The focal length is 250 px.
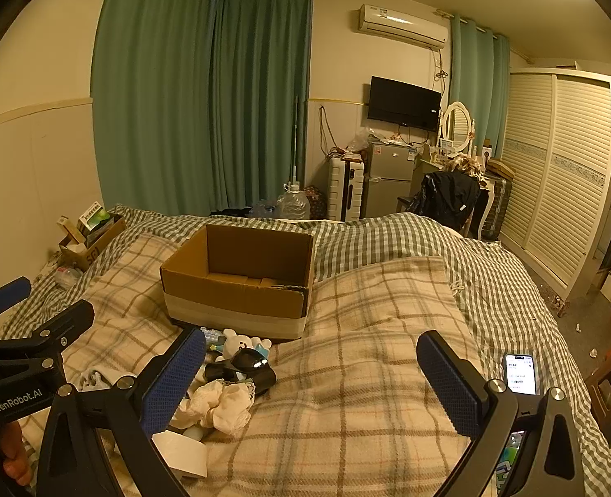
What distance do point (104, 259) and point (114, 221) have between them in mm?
182

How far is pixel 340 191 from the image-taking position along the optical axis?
6.772 feet

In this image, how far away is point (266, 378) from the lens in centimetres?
25.7

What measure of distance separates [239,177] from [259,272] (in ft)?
7.03

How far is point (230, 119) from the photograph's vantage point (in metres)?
2.16

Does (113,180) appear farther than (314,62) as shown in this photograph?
No

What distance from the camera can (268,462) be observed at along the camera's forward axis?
0.495 ft

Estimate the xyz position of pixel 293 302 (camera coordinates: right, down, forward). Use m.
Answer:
(-0.015, 0.070, 0.329)

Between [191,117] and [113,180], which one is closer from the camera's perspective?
[113,180]

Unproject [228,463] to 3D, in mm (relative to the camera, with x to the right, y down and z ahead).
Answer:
(-66, 179, 148)

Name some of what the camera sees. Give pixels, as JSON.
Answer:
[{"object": "phone", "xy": [520, 373]}]

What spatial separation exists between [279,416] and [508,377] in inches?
15.66

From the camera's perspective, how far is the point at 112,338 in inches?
10.36

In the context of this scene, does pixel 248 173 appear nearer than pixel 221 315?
No

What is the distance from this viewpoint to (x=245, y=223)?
685 mm

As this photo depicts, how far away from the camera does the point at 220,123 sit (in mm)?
2142

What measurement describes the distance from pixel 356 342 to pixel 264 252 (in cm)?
27.4

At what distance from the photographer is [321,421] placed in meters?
0.19
